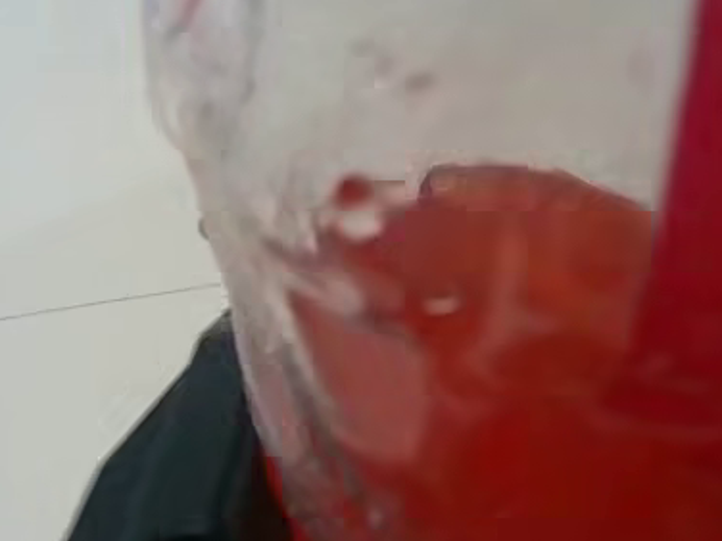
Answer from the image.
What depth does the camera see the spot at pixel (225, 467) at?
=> around 6.5cm
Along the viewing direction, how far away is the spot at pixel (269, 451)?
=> around 7.1cm
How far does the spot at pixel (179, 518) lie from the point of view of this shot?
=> around 6.2cm
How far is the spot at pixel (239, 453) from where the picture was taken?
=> around 6.7cm
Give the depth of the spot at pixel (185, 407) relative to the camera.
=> around 7.1cm
